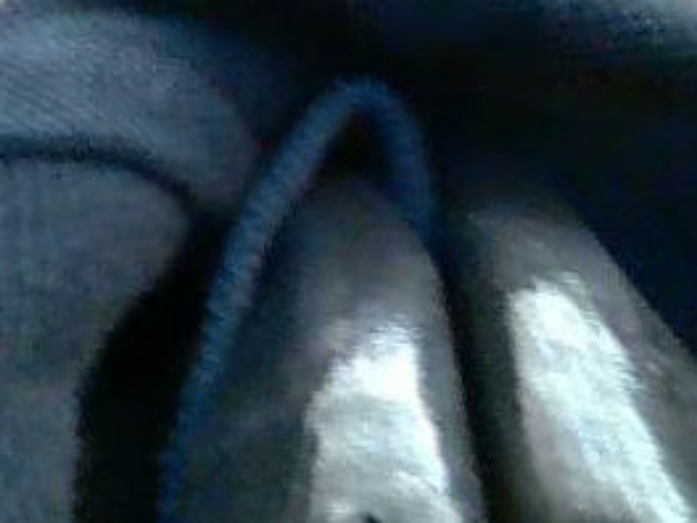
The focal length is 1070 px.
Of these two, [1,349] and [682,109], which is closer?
[1,349]

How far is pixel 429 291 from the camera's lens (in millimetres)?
67

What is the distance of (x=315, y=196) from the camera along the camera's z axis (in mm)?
75

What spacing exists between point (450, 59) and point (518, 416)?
3.0 cm

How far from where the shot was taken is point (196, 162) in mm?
70

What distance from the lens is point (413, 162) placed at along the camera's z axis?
77mm

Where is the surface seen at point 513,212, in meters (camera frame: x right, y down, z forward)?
(0.011, -0.003, 0.074)

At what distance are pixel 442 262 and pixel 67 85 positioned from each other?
28 mm

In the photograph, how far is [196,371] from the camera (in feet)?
0.209

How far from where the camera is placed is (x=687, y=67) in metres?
0.075

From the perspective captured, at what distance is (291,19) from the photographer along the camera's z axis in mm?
77

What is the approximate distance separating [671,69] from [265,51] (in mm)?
28

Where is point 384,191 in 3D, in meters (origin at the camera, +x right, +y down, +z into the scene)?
(0.002, -0.005, 0.077)

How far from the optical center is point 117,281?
0.063 meters

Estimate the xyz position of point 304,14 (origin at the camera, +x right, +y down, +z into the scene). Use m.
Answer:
(-0.003, -0.018, 0.076)

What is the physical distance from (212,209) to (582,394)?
2.6cm

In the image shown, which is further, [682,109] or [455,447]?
[682,109]

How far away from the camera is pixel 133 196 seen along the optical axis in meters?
0.066
